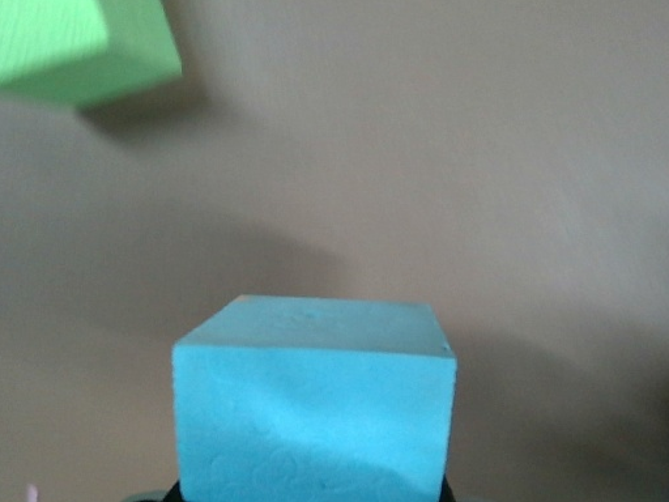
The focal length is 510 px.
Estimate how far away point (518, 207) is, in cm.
23.4
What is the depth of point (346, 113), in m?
0.23
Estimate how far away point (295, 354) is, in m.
0.10
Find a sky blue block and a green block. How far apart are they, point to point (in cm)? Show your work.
Sky blue block: at (314, 401), depth ≈ 10.7 cm
Green block: at (62, 37), depth ≈ 17.8 cm
Difference across the image ≈ 14.8 cm
Depth difference = 17.8 - 10.7 = 7.1 cm
Total distance = √(difference across the image² + depth difference²) = √(14.8² + 7.1²) = 16.4 cm
